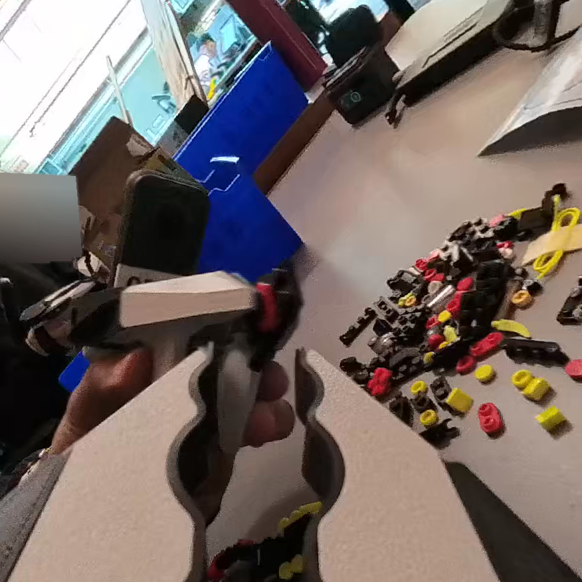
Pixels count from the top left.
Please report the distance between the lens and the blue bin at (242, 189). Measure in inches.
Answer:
20.9 in
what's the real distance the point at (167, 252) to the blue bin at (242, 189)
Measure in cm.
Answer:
24.7 cm
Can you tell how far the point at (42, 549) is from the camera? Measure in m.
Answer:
0.068 m
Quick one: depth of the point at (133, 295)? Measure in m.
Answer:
0.184 m
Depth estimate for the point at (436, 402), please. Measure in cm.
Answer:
25.3 cm
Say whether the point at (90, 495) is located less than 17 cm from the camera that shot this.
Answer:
Yes
